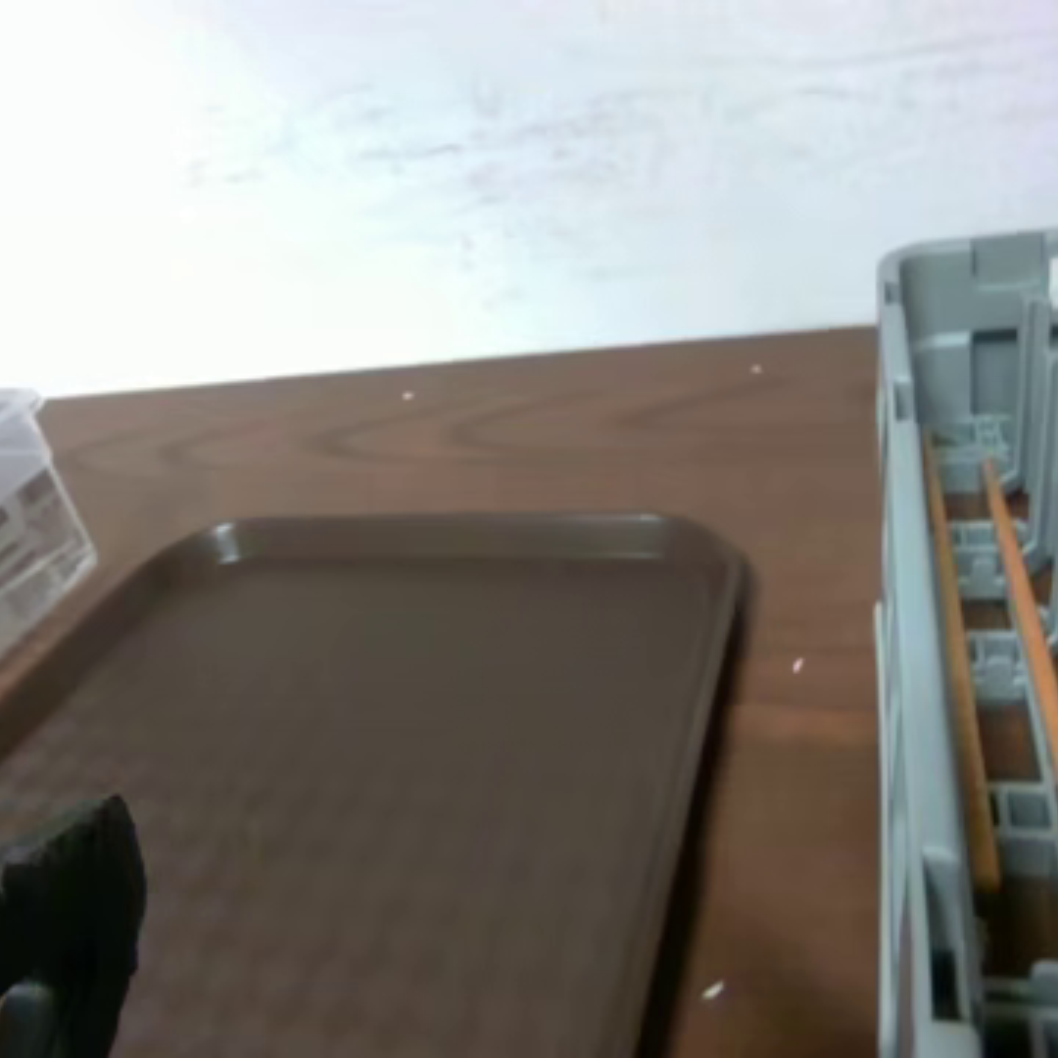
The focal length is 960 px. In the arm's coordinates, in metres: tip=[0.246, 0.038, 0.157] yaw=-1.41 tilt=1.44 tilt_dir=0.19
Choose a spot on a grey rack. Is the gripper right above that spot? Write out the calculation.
Grey rack: at (909, 586)
Where the gripper would land: below the picture
Error right in the picture ~ 0.053 m
Error up in the picture ~ 0.122 m
Picture right, in the arm's axes = (cos(yaw), sin(yaw)) = (cos(-1.41), sin(-1.41)) = (0.160, -0.987)
Picture up, in the arm's axes = (-sin(yaw), cos(yaw)) = (0.987, 0.160)
Move = error right * picture right + error up * picture up = 0.053 * (0.160, -0.987) + 0.122 * (0.987, 0.160) = (0.129, -0.033) m
New position = tip + move = (0.246, 0.038) + (0.129, -0.033) = (0.375, 0.005) m
Distance to move = sqrt(0.129**2 + (-0.033)**2) = 0.133 m
Lined up (within 0.02 m)? 0.133 >= 0.02, so no
